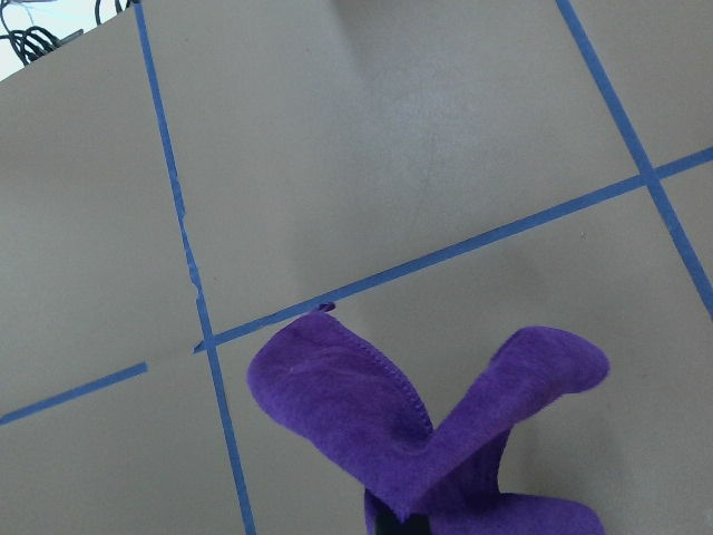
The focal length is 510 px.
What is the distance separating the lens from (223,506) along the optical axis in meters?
0.452

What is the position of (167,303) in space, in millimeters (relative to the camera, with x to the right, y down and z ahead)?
(-187, 37, 506)

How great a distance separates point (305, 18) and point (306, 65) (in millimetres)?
52

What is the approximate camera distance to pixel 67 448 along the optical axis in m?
0.510

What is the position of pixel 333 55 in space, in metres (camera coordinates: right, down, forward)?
(-0.024, -0.205, 0.502)

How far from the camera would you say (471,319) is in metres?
0.420

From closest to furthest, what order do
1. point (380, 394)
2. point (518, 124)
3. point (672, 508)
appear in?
point (380, 394) < point (672, 508) < point (518, 124)

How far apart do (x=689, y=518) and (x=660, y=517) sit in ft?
0.059

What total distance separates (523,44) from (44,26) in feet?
2.095

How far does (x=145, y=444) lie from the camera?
0.486 metres

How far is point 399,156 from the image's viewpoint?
1.522 ft

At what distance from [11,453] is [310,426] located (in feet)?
1.495

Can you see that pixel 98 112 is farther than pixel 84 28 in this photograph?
No

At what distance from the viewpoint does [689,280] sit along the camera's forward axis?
14.93 inches

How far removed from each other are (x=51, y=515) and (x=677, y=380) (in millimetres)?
570

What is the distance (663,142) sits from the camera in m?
0.401

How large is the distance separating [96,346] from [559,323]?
1.445ft

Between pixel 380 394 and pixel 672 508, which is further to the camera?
pixel 672 508

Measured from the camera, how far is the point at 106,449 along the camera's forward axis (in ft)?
1.630

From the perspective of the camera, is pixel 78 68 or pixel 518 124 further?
pixel 78 68

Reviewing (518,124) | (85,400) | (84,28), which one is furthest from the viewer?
(84,28)

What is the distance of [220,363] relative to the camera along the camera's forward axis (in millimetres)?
478

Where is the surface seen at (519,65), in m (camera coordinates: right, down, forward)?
(0.140, -0.174, 0.446)
